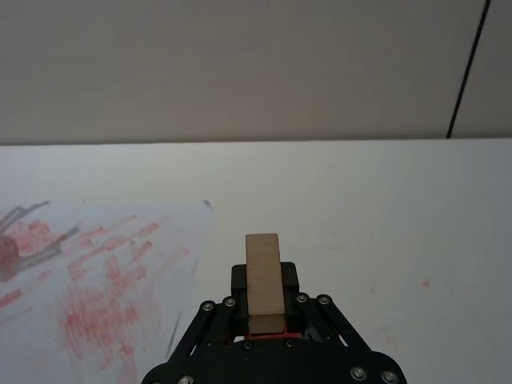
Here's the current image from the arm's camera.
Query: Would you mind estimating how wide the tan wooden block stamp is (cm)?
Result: 1.6 cm
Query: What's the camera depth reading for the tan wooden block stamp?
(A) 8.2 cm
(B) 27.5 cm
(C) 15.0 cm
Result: C
